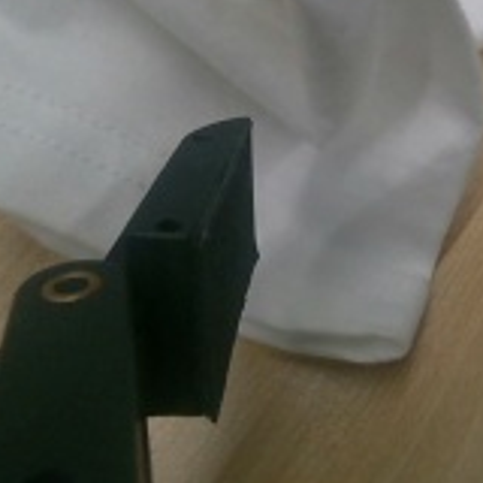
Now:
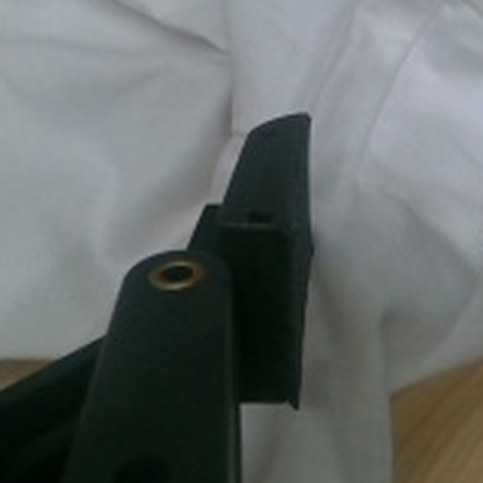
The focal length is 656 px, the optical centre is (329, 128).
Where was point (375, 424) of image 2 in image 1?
hidden
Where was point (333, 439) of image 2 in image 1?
hidden
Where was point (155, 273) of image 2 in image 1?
on the gripper
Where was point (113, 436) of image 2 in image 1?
on the gripper
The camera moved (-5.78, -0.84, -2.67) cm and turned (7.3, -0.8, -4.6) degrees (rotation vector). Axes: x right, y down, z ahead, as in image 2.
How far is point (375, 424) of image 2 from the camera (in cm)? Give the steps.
Same point in image 1: hidden, so can't triangulate
Estimated depth ~ 11.9 cm
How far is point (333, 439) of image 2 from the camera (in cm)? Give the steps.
Same point in image 1: hidden, so can't triangulate
Estimated depth ~ 11.7 cm
